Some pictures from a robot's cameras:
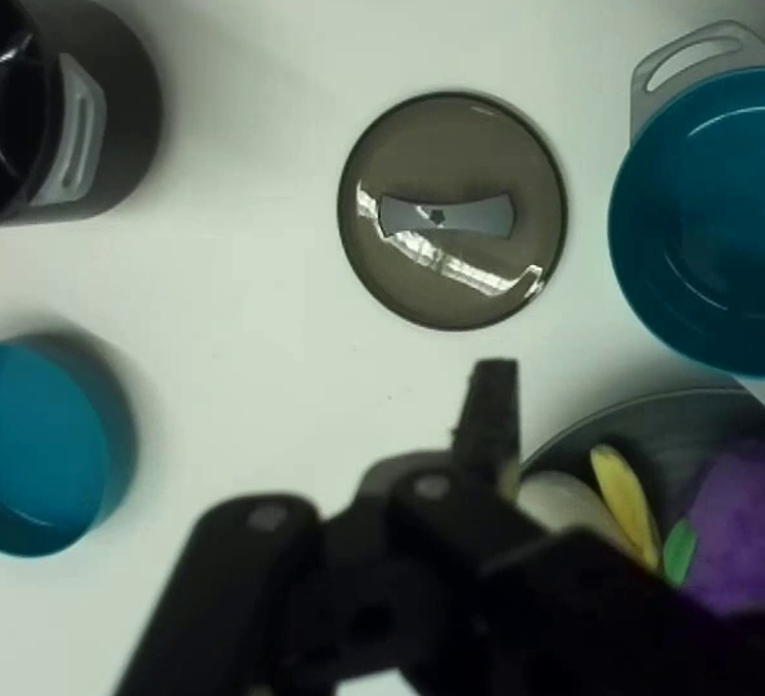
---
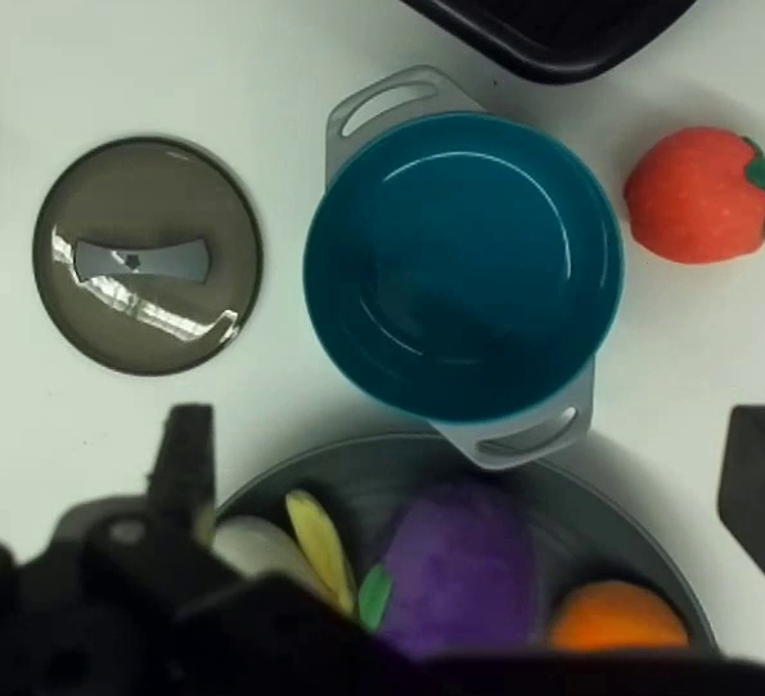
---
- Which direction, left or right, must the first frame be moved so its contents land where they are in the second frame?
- Left.
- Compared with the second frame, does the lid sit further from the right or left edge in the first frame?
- Left.
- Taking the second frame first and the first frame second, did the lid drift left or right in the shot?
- Right.
